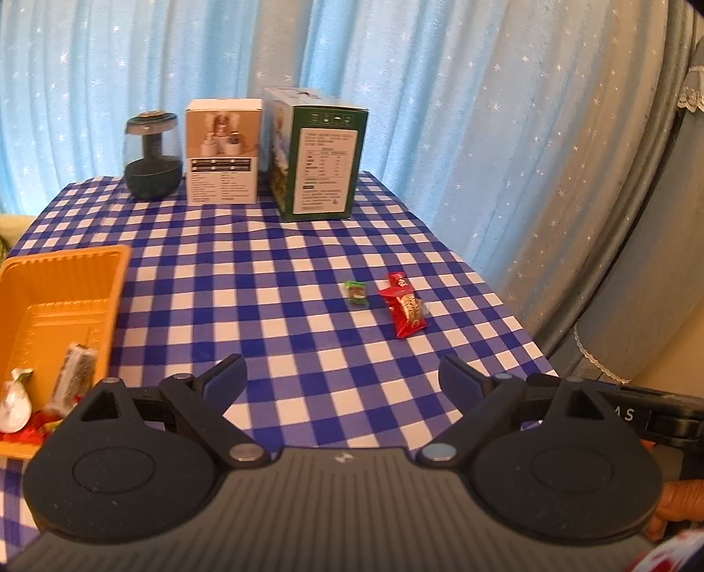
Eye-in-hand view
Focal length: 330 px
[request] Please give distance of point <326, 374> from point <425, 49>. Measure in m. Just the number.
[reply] 0.814
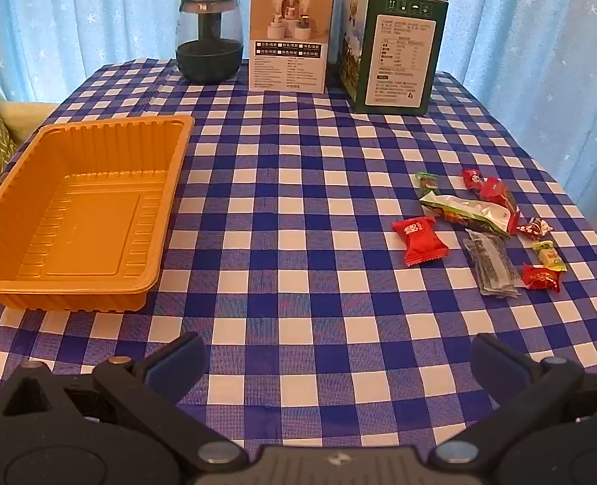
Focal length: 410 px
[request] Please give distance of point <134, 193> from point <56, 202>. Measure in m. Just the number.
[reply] 0.106
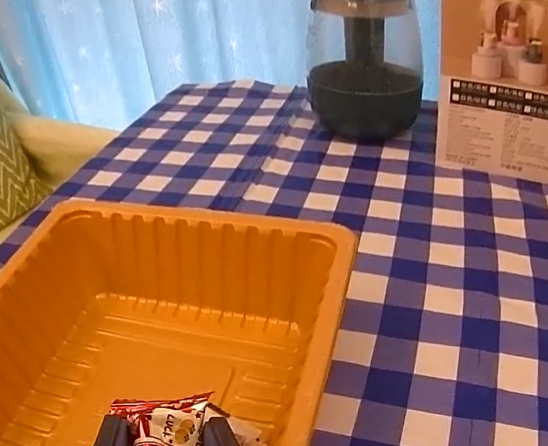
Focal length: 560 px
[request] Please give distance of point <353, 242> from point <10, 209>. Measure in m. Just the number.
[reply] 0.985
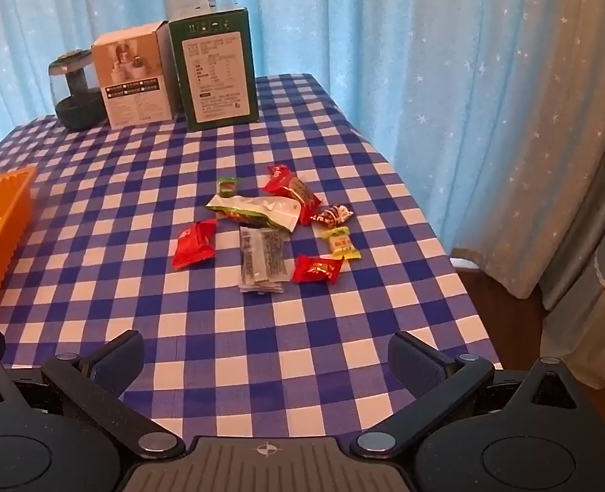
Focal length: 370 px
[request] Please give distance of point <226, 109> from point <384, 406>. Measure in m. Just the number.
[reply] 0.525
